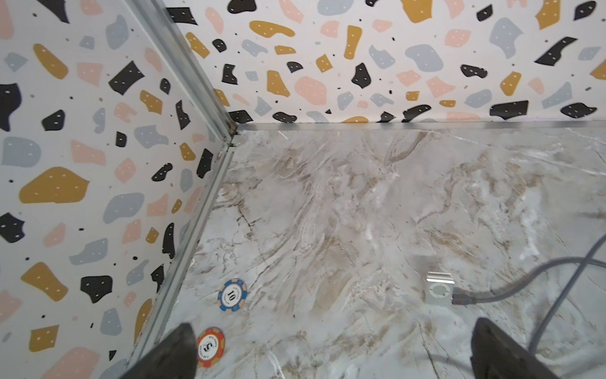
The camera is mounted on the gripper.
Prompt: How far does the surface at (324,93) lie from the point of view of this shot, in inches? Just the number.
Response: 19.3

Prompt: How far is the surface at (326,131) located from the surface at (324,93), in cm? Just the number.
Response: 6.4

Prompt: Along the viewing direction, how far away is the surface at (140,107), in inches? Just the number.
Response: 17.0

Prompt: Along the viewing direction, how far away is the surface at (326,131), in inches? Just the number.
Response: 19.9

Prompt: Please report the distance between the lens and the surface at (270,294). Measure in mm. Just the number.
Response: 378

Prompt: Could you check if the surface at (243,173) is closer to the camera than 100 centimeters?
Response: yes

